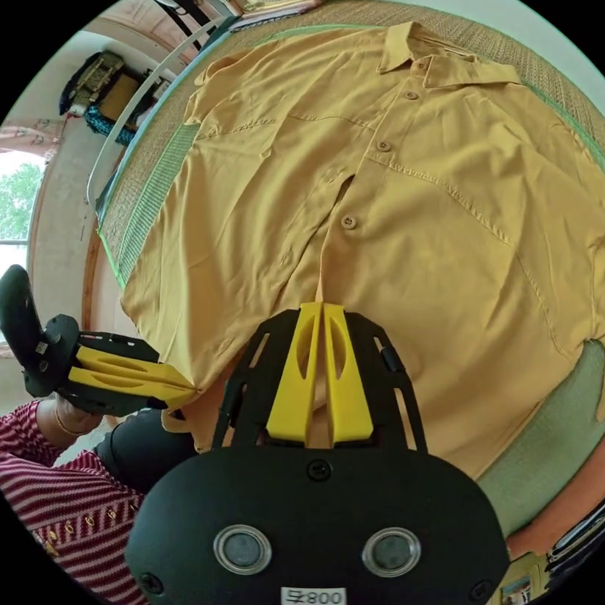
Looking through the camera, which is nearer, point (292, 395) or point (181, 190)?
point (292, 395)

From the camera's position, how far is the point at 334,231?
184 millimetres

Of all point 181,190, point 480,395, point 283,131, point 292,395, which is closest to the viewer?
point 292,395

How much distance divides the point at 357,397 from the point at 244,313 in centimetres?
17.2

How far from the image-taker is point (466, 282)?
14.6 centimetres

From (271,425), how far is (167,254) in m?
0.331

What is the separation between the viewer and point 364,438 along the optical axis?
5.5cm

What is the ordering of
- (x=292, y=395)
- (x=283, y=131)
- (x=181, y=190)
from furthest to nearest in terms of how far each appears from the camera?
(x=181, y=190) > (x=283, y=131) > (x=292, y=395)

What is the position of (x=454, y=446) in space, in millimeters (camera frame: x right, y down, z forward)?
(149, 142, 136)

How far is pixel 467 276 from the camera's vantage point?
146 mm

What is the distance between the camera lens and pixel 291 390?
0.070 meters

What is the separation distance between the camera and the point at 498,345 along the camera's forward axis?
13.3 cm

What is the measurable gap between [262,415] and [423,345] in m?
0.155

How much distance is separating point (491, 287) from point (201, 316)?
12.20 inches

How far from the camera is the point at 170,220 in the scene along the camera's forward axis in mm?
291

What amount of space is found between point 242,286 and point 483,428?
11.59 inches

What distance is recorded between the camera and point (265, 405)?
6.5 cm

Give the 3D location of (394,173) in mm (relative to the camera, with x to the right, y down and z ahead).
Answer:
(87, -128, 166)

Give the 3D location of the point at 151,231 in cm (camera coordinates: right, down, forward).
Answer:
(-27.9, -13.1, 31.1)

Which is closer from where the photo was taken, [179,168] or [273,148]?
[273,148]

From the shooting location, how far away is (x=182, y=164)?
286 millimetres

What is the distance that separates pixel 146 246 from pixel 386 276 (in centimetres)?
40.3

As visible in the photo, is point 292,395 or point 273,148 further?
point 273,148
